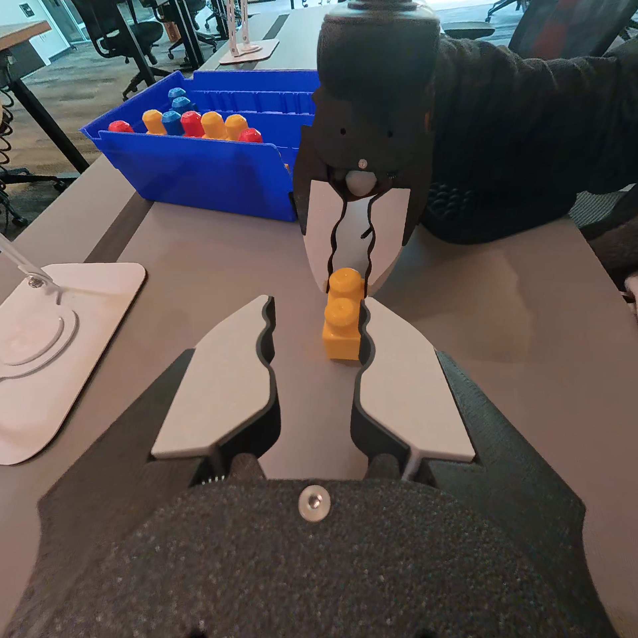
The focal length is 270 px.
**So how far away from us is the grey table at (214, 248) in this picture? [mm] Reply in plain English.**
From where the picture was taken, the grey table at (214, 248) is about 347mm away.

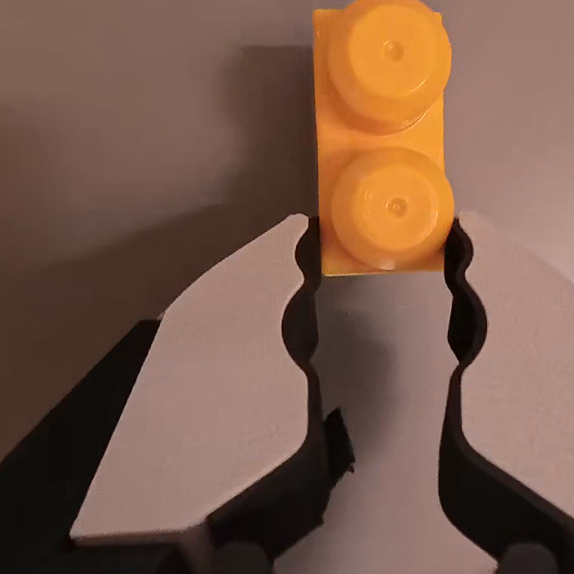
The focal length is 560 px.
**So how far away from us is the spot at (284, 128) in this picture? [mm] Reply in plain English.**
From where the picture was taken, the spot at (284, 128) is about 174mm away.

